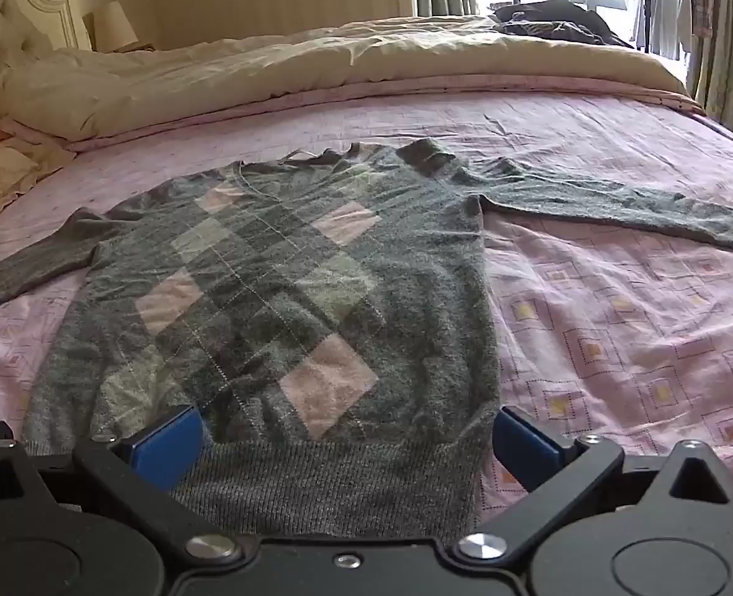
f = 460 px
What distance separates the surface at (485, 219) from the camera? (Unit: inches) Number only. 16.6
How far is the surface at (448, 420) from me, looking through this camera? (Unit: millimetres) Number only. 256
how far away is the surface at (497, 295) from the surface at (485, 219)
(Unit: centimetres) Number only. 11.0
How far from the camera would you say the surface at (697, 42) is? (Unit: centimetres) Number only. 160.9
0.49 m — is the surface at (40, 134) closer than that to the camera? No
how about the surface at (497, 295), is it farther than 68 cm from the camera No
